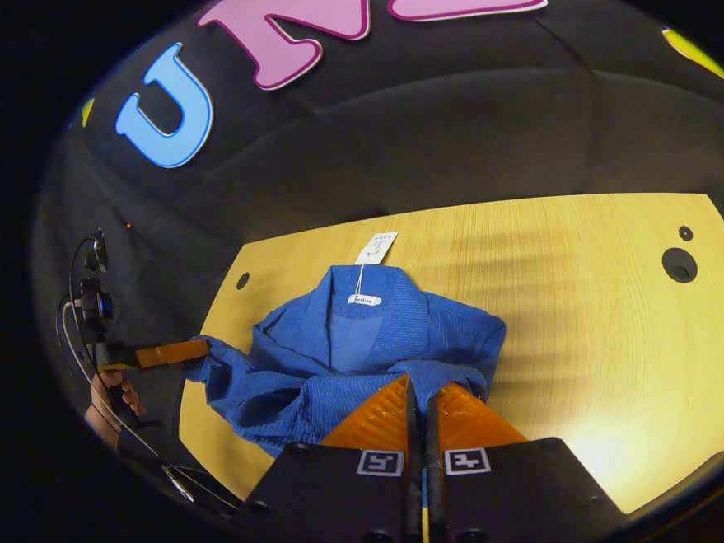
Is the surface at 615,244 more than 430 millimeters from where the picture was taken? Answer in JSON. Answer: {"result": false}
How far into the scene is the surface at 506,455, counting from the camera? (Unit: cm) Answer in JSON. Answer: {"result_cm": 5.1}
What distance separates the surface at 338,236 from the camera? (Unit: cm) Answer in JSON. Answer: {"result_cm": 50.8}
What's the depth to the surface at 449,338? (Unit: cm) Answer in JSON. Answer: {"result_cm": 25.9}
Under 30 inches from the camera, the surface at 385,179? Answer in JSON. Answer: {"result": true}
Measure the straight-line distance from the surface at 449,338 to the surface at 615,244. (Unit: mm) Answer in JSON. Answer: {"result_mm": 252}
